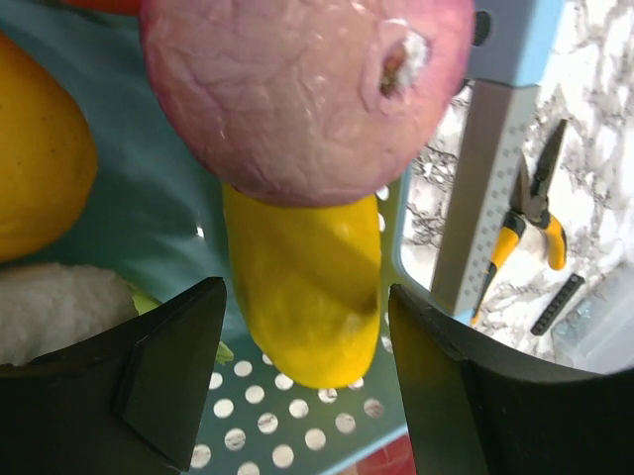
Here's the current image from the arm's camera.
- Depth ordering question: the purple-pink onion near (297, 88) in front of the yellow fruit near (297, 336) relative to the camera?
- Yes
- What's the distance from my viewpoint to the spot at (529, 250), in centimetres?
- Approximately 32.7 cm
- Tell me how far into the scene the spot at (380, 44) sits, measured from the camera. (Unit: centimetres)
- Approximately 6.3 cm
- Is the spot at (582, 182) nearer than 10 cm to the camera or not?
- No
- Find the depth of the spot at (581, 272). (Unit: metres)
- Approximately 0.410 m
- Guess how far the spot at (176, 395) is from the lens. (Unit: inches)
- Approximately 4.0 in
